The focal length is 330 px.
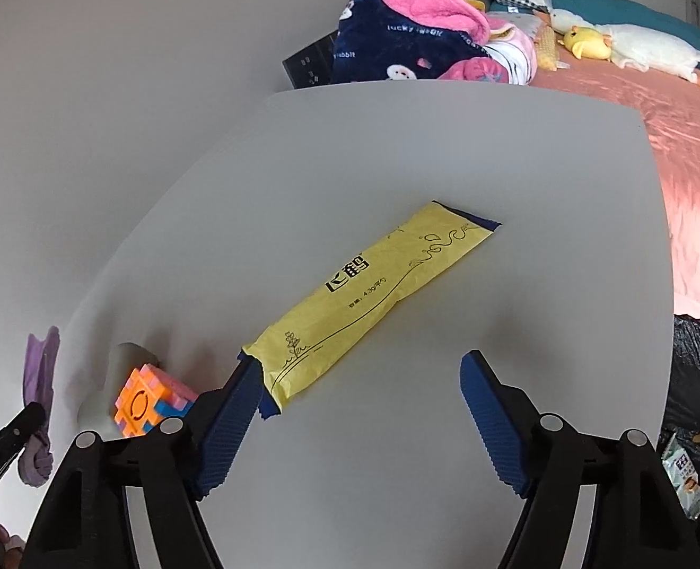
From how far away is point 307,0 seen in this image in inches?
16.02

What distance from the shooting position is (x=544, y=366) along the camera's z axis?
0.402ft

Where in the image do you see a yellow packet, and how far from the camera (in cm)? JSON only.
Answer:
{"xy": [369, 290], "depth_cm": 15.2}

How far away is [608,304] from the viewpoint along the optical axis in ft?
0.41

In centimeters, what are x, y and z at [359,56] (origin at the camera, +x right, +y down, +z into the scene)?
(1.3, -36.0, 42.6)

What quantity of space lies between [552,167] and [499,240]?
0.08 metres

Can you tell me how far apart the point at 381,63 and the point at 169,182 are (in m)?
0.35

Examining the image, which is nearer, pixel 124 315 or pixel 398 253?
pixel 398 253

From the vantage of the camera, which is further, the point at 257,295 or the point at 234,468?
the point at 257,295

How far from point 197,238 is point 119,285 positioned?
0.371 ft

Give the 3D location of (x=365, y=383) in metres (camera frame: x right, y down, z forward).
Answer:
(0.007, 0.046, 0.148)

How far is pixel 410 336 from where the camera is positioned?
0.15 m

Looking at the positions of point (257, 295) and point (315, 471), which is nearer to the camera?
point (315, 471)

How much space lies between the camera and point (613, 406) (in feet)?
0.33

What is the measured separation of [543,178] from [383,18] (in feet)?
1.32

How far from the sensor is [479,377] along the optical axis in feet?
0.31

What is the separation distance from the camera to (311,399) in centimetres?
15.2

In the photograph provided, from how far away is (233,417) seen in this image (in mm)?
86
